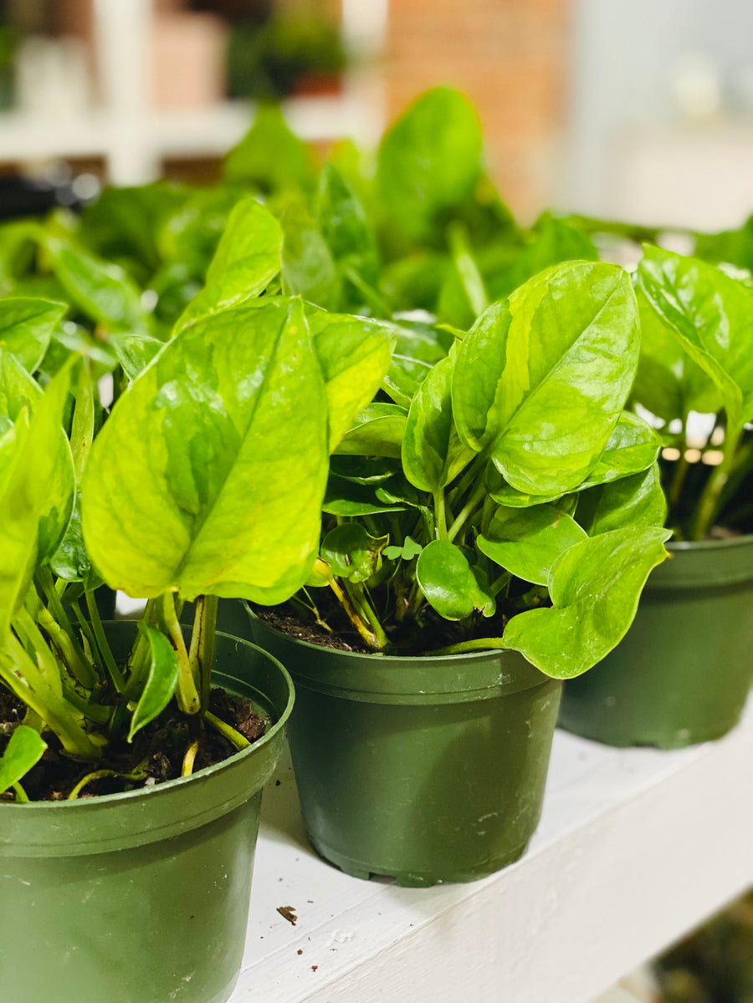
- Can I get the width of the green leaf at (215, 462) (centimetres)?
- ~7.2 centimetres.
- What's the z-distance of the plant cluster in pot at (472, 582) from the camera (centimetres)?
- ~60.6 centimetres.
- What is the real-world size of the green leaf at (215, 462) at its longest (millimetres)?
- ~100 millimetres.
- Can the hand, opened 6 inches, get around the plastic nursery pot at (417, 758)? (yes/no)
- Yes.
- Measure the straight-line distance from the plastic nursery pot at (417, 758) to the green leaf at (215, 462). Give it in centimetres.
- ~17.9 centimetres.
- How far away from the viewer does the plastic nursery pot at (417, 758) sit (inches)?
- ~25.1 inches.
